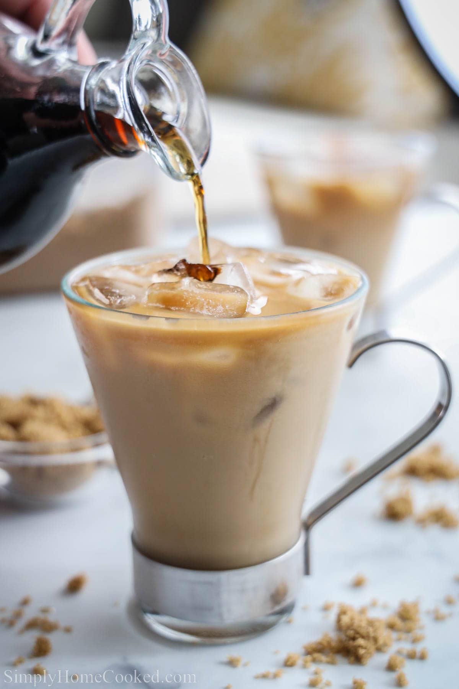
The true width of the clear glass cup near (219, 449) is 9.3 centimetres.
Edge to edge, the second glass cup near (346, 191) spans 8.3 centimetres.
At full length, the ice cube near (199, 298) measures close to 2.8 centimetres.
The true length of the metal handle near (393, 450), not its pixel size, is 7.6 centimetres.
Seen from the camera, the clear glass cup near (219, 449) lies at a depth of 34.3 centimetres.
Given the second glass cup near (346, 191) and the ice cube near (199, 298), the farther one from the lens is the second glass cup.
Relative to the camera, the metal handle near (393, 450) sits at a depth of 37.2 centimetres.
